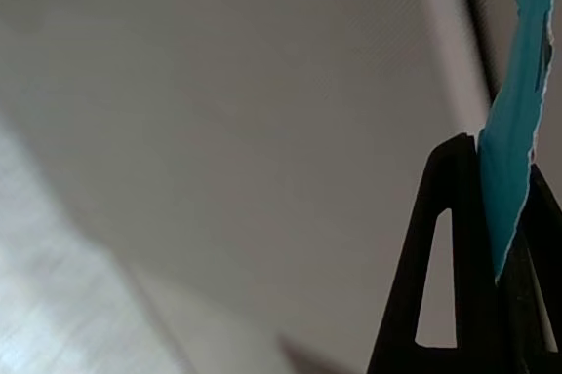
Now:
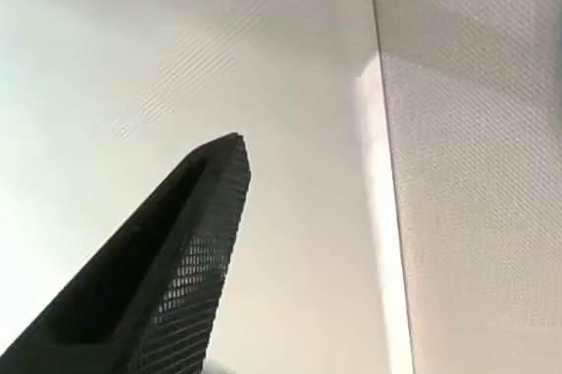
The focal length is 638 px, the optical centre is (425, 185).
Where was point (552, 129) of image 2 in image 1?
out of view
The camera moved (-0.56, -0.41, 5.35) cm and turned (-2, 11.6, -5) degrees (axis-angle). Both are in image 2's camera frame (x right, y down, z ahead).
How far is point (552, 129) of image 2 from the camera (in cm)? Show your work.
In image 1: out of view, so can't triangulate
Estimated depth ≈ 13.5 cm
